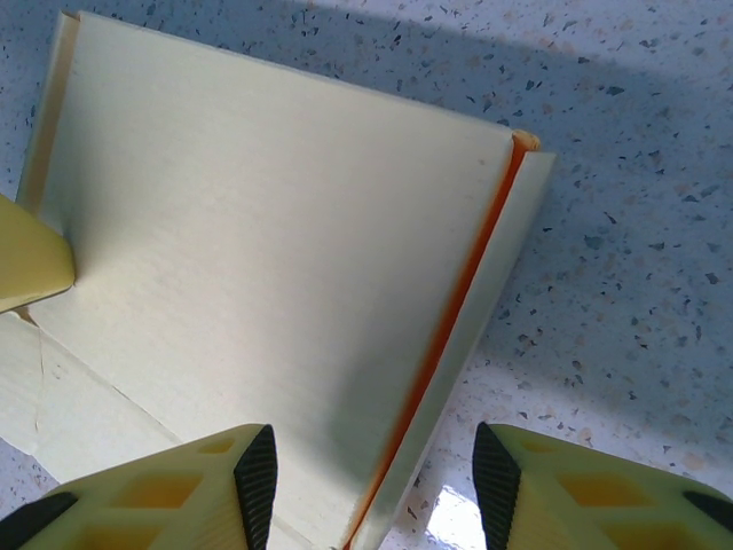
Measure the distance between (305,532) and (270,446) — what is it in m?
0.037

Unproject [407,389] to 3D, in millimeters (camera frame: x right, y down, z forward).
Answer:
(8, 24, 97)

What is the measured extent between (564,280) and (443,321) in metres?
0.046

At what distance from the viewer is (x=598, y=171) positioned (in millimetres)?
117

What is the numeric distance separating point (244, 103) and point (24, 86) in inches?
7.05

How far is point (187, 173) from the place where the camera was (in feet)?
0.395

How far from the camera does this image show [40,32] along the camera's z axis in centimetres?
21.1

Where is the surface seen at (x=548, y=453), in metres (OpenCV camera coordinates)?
(0.030, 0.029, 0.074)

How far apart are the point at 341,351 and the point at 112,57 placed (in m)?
0.112

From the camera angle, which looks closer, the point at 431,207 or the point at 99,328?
the point at 431,207

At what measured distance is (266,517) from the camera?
8.7cm

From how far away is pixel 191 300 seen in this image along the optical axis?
0.121 metres

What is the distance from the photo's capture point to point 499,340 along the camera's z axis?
0.419 feet

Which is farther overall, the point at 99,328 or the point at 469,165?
the point at 99,328

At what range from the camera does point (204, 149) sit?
118 millimetres

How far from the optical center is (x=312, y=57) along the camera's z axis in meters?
0.151

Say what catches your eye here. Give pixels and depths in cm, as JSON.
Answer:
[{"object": "paper box", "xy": [263, 229], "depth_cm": 11.1}]
